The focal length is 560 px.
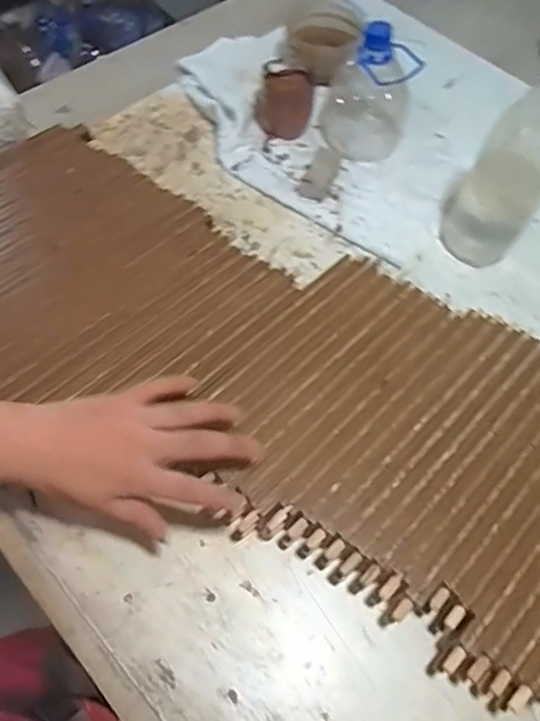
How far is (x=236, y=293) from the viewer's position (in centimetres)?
51.3

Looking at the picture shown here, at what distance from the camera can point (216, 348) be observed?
48.6cm

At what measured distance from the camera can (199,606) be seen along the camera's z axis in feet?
1.395

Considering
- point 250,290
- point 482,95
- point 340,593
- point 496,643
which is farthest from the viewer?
point 482,95

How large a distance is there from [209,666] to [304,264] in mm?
387

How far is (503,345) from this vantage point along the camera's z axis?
506 mm

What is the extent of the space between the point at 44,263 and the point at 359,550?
0.375 meters

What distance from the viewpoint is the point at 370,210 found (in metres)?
0.636

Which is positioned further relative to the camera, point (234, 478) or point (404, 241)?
point (404, 241)

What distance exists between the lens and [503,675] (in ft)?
1.246

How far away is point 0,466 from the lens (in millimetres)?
353

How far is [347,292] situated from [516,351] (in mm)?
161

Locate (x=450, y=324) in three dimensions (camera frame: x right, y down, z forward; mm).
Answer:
(166, -33, 513)

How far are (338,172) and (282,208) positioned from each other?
0.088 m

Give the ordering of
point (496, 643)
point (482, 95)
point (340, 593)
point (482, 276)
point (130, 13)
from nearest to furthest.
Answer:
point (496, 643)
point (340, 593)
point (482, 276)
point (482, 95)
point (130, 13)

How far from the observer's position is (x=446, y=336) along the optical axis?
0.507m

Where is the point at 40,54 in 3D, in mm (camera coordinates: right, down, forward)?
(-613, -817, 1486)

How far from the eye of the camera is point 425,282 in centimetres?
59.3

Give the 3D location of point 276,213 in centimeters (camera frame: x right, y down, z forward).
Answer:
(0.7, -16.8, 63.6)

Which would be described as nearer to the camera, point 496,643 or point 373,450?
point 496,643

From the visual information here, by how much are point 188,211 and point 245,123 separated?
0.195 meters

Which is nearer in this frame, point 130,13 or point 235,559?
point 235,559

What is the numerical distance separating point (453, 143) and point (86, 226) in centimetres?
46.6
